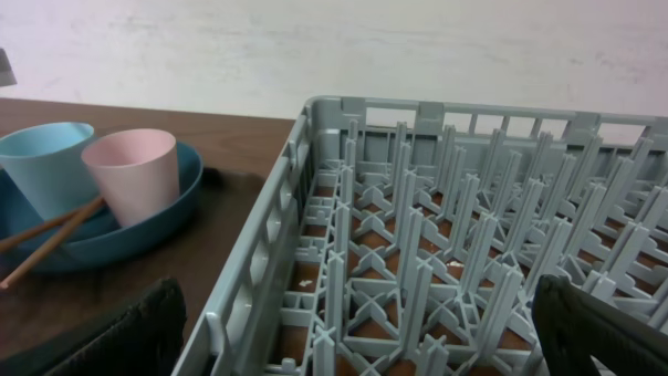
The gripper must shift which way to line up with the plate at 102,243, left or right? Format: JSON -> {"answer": "left"}
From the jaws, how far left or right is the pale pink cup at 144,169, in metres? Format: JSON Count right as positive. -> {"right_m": -0.178}
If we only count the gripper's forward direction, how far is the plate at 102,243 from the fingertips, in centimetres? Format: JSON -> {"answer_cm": 16.2}
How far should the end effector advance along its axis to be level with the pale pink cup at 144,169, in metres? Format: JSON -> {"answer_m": 0.207}
